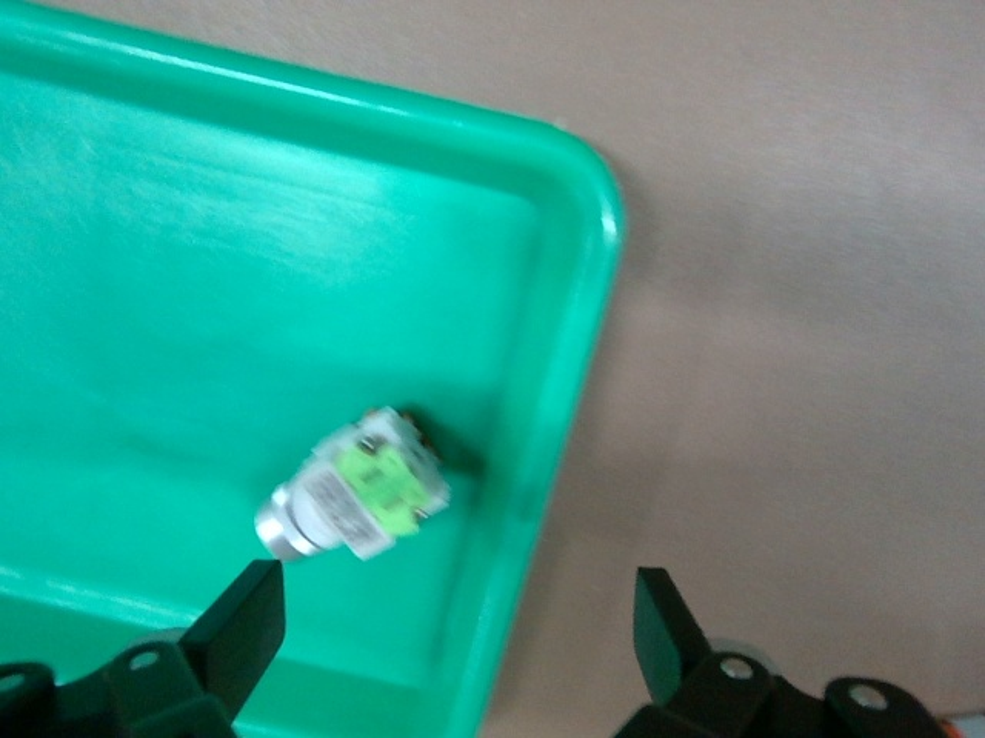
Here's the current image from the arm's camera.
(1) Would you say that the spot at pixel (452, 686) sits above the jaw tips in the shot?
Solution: no
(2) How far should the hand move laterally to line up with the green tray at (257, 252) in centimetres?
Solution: left by 7.1
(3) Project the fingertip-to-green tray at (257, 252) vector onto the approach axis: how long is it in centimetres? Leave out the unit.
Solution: 4.5
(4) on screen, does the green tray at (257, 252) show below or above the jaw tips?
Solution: above
